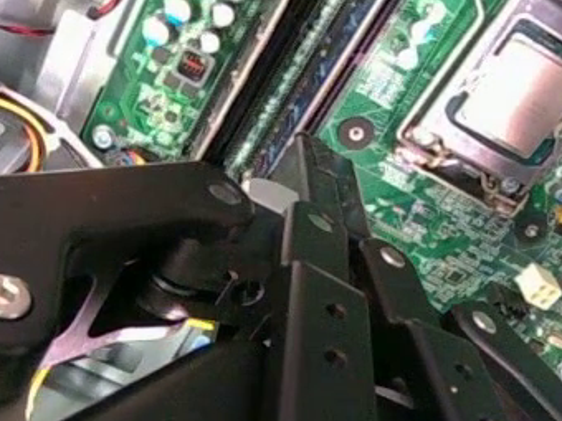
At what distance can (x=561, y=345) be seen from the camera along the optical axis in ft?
0.86

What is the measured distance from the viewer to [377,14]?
0.20 metres

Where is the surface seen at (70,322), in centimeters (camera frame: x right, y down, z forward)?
(-3.2, 1.7, 9.7)

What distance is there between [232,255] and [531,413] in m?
0.06

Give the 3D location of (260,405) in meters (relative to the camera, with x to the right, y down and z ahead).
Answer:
(-0.003, 0.024, 0.079)

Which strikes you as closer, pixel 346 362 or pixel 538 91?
pixel 346 362

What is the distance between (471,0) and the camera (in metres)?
0.20

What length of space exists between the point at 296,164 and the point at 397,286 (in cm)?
4.6

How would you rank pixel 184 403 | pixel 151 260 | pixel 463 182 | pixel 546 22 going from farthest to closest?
pixel 463 182 > pixel 546 22 > pixel 151 260 > pixel 184 403

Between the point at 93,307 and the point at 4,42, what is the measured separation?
0.507 feet

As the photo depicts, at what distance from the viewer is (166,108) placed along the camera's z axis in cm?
21.8

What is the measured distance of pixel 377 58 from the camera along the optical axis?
0.21 meters

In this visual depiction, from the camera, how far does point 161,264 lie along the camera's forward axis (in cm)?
11.0

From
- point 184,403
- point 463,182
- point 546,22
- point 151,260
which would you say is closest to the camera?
point 184,403

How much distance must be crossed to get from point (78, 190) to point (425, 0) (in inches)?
5.52

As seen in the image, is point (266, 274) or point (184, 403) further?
point (266, 274)

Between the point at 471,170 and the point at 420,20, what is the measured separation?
0.05 meters

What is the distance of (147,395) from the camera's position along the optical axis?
7.4 cm

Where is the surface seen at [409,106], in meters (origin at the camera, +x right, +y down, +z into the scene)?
(0.042, -0.034, 0.217)

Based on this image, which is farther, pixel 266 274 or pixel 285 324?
pixel 266 274

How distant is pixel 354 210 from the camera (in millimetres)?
147

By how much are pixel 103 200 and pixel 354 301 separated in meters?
0.04

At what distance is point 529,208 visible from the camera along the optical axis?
234mm
